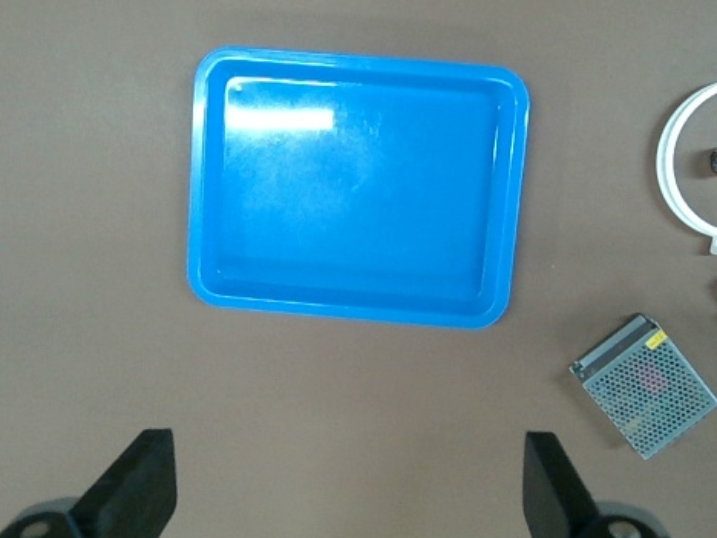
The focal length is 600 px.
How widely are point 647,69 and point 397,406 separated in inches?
17.50

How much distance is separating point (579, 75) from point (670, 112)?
0.335 feet

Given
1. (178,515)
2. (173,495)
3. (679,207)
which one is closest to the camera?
(173,495)

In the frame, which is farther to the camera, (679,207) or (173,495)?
(679,207)

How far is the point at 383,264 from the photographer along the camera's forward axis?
63.8cm

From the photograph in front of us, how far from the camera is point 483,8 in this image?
585mm

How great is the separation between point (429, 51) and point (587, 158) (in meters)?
0.198

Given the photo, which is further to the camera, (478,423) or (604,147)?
(478,423)

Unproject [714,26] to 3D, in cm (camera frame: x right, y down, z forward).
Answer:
(36.2, -24.6, 57.2)

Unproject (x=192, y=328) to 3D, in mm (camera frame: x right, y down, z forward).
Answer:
(-182, 65, 665)

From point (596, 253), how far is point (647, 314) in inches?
3.48

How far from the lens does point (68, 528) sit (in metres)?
0.111

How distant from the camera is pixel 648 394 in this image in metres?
0.605

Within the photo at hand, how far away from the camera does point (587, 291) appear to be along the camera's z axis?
0.629 meters

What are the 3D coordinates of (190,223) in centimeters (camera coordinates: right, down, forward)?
(-17.3, -4.8, 62.2)

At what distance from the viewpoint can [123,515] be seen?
0.127 m

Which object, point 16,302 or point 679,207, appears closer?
point 679,207

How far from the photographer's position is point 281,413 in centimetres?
67.6

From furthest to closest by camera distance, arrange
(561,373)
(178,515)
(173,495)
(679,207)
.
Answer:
(178,515) → (561,373) → (679,207) → (173,495)

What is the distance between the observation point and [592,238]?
0.619 m

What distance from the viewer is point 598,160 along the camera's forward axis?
604mm

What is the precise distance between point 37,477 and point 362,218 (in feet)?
1.578

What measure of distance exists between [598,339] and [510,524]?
0.236 meters
